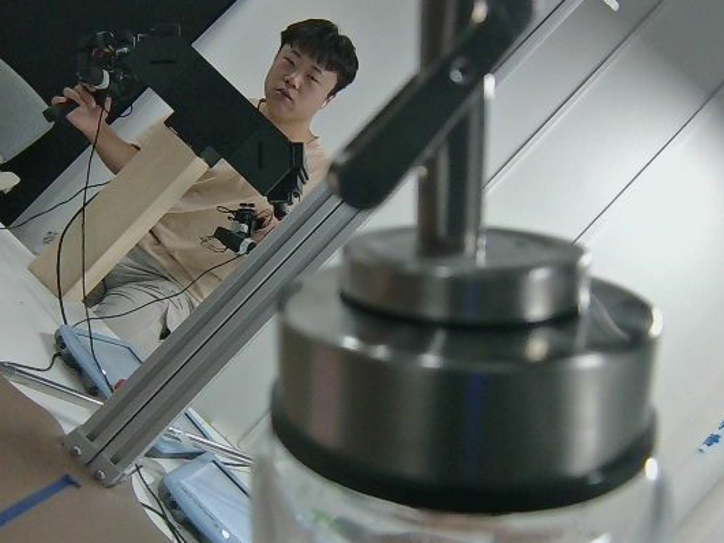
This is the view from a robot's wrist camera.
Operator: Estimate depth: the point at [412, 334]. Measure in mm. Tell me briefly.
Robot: Relative to the camera, the point at [412, 334] sits at a depth of 201mm.
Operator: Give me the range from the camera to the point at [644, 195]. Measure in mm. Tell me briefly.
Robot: From the lens, the point at [644, 195] is about 2599mm away.
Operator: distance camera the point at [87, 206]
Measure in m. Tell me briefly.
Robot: The camera sees the point at [87, 206] at a depth of 1.273m.
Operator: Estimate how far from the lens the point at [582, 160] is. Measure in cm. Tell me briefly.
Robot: The range from the camera to the point at [582, 160] is 260.4cm.
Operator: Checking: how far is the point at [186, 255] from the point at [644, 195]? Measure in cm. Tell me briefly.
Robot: The vector from the point at [186, 255] to the point at [644, 195] has a length of 188.9cm.
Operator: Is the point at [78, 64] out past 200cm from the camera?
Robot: no
